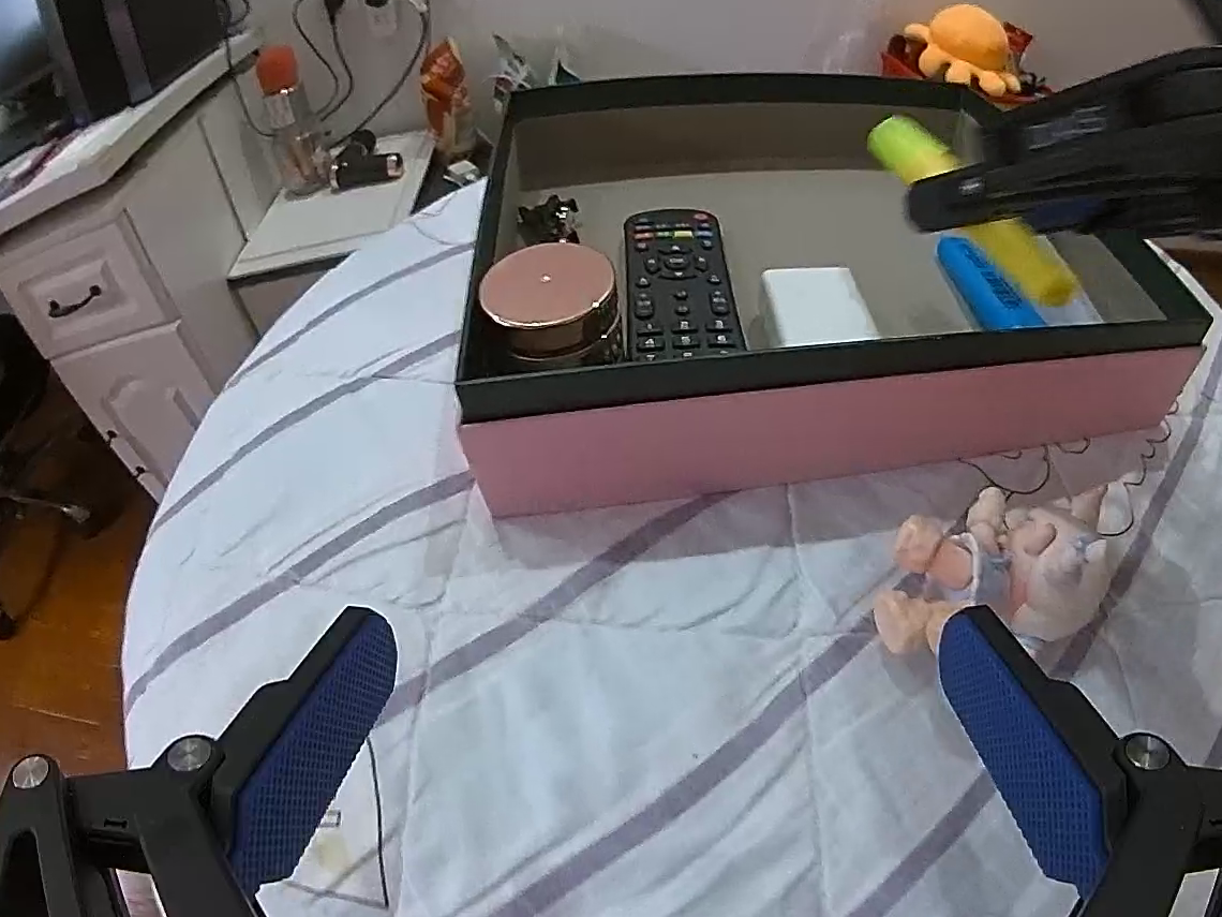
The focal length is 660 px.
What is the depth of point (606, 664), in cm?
17.7
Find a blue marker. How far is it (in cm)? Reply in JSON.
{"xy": [984, 289], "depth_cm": 26.3}
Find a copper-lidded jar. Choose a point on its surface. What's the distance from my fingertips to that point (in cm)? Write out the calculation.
Where the fingertips would meet: pixel (660, 593), depth ≈ 13.1 cm
Copper-lidded jar: pixel (549, 298), depth ≈ 20.0 cm
Forward = object depth - fingertip depth = 20.0 - 13.1 = 6.9 cm
Right of the fingertips ≈ -3.5 cm
Down from the fingertips ≈ -7.3 cm
Total distance = √(forward² + right² + down²) = √(6.9² + (-3.5)² + (-7.3)²) = 10.6 cm
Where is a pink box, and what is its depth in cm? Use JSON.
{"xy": [770, 153], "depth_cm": 35.9}
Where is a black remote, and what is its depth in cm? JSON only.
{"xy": [680, 313], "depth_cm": 24.9}
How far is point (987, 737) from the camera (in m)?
0.086
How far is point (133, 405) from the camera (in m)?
0.766
